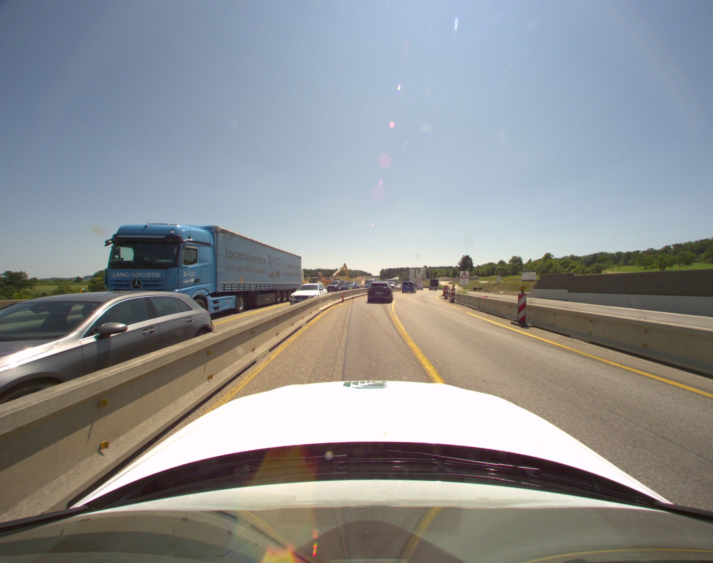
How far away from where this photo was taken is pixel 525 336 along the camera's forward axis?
25.5ft

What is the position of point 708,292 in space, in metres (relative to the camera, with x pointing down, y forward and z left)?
(1.32, 29.45, -38.27)

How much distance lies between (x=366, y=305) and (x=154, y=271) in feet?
36.8

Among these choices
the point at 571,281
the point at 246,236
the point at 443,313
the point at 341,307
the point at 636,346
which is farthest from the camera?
the point at 571,281

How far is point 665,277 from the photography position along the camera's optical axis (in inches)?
1321

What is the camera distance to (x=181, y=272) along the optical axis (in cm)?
936

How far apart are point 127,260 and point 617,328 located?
1464 cm

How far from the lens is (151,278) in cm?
911

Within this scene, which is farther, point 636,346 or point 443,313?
point 443,313

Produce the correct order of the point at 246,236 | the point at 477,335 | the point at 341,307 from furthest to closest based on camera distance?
the point at 341,307
the point at 246,236
the point at 477,335

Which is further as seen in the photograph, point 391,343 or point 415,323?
point 415,323

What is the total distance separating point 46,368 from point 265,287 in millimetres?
14586

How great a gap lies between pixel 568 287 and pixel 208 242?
5885 centimetres

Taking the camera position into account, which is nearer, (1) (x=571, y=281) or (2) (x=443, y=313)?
(2) (x=443, y=313)

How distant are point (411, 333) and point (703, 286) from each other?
42918 mm

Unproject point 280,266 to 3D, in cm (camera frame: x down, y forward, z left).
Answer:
(-96, 1962, 594)

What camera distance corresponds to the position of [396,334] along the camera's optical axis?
7.61 metres

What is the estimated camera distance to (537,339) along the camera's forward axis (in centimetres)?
742

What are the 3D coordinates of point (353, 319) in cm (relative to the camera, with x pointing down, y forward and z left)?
(156, 1064, 32)

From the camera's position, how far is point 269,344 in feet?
19.4

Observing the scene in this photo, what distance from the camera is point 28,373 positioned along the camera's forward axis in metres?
2.51

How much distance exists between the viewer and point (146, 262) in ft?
29.9

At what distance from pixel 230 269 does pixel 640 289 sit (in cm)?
5058
